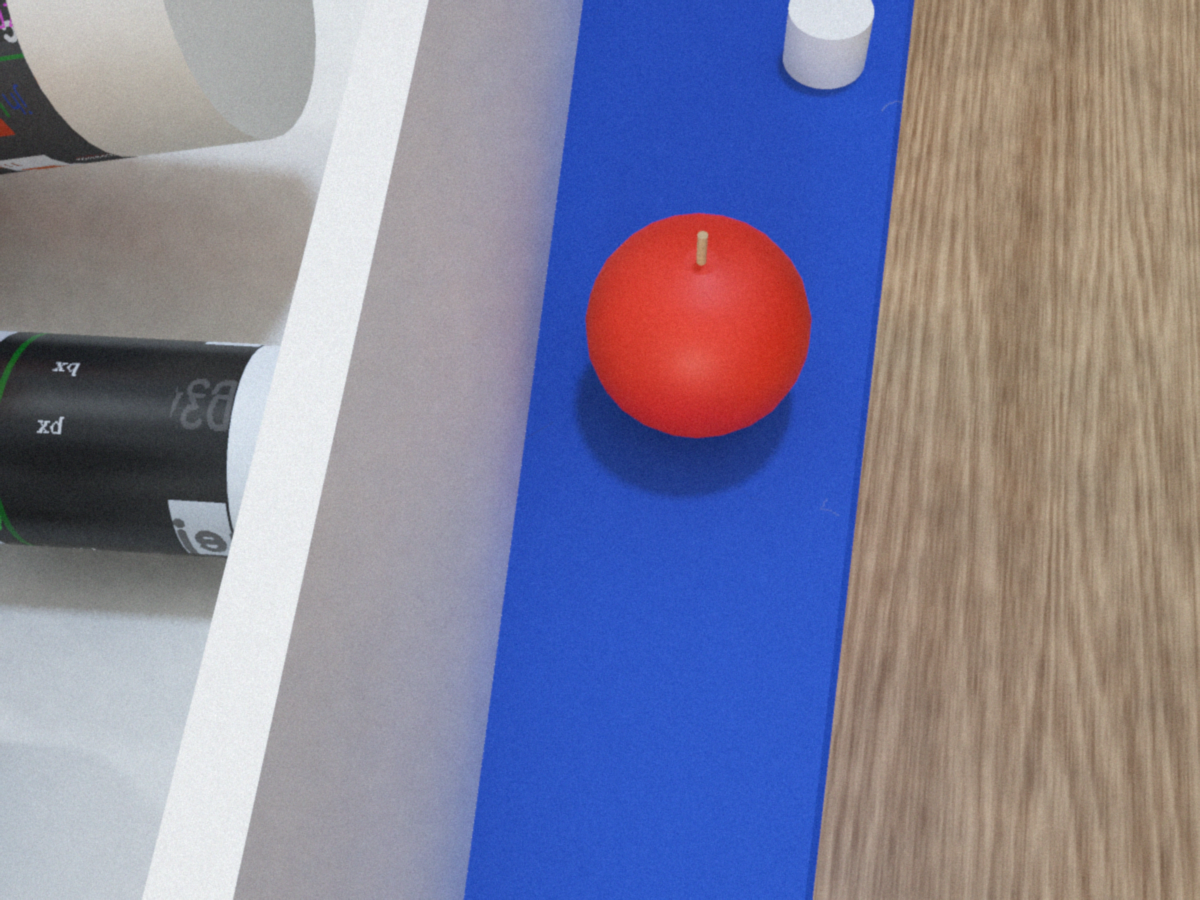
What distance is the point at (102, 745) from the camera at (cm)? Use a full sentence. From where the picture was taken, the point at (102, 745) is about 32.8 centimeters away.
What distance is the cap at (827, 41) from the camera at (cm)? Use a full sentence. From where the picture was taken, the cap at (827, 41) is about 42.0 centimeters away.
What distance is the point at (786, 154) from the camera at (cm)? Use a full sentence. From where the picture was taken, the point at (786, 154) is about 42.3 centimeters away.
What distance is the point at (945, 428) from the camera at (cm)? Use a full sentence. From where the picture was taken, the point at (945, 428) is about 109.6 centimeters away.
